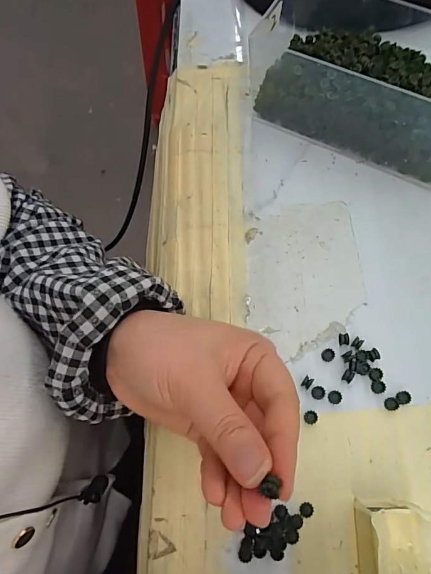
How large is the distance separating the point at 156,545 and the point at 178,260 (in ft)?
0.606

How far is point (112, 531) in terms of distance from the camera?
1.100 feet

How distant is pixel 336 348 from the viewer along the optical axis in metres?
0.252

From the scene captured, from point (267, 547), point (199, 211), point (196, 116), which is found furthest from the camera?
point (196, 116)

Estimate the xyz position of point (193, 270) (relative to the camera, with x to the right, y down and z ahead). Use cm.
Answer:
(-1.3, -1.2, 27.8)

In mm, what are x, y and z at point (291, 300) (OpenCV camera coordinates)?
(58, 10, 271)

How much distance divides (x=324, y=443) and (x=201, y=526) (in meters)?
0.091

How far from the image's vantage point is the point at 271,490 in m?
0.137

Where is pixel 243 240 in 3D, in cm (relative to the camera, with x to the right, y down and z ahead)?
(2.5, -3.6, 29.2)

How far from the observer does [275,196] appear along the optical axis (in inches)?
12.02

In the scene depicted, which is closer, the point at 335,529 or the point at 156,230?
the point at 335,529

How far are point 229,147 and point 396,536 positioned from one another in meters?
0.302

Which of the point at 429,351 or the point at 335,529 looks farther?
the point at 429,351

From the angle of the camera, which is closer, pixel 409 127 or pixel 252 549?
pixel 252 549

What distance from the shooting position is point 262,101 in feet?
1.047

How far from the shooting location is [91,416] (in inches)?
8.75

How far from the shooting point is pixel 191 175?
0.311m

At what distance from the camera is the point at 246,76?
35.7 centimetres

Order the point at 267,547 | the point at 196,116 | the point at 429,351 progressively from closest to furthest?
the point at 267,547, the point at 429,351, the point at 196,116

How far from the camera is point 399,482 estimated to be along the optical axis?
8.54 inches

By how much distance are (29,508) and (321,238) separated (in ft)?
0.832

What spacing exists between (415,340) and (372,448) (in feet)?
0.266

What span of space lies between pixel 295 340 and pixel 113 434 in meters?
0.192
